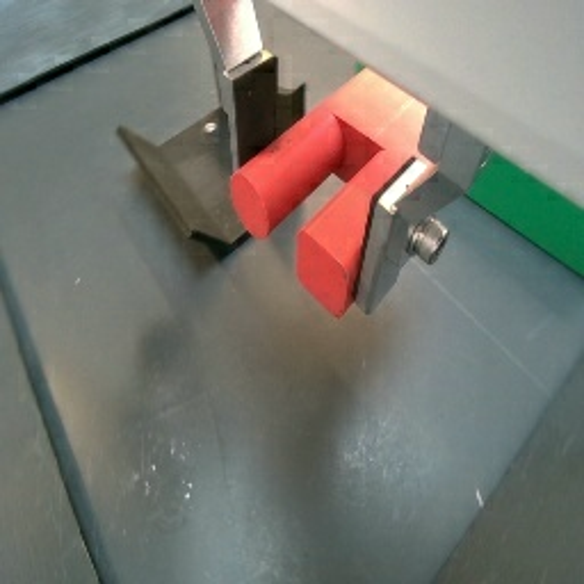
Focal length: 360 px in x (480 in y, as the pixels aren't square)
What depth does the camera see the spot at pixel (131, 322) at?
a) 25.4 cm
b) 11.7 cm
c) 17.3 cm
a) 25.4 cm
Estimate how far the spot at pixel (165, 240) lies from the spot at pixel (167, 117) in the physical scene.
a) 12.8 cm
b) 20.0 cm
a) 12.8 cm
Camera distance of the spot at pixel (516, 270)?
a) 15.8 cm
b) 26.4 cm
b) 26.4 cm
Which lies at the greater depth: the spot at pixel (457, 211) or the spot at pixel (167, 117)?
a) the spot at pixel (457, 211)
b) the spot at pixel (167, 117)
b) the spot at pixel (167, 117)
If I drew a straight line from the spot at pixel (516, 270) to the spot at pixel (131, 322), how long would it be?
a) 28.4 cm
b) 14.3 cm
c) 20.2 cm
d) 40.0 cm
a) 28.4 cm
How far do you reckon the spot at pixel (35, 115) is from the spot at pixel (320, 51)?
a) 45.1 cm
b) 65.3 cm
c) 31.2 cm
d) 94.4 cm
c) 31.2 cm
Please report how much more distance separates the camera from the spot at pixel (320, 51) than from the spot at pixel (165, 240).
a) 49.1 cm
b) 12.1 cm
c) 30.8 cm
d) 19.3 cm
b) 12.1 cm
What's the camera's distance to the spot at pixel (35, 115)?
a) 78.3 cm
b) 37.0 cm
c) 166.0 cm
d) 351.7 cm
b) 37.0 cm
